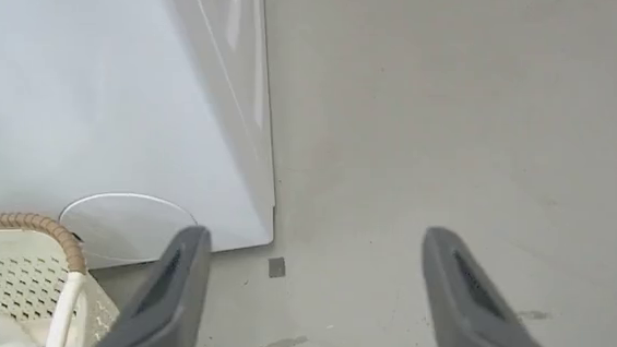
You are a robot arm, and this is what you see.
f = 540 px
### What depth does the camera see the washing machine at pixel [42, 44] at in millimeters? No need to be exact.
293 millimeters

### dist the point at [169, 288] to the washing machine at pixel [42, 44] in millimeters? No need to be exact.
251 millimeters

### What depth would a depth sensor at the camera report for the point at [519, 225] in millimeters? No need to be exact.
504 millimeters

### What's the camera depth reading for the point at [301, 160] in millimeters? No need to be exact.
589 millimeters

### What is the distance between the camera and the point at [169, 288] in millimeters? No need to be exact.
92 millimeters

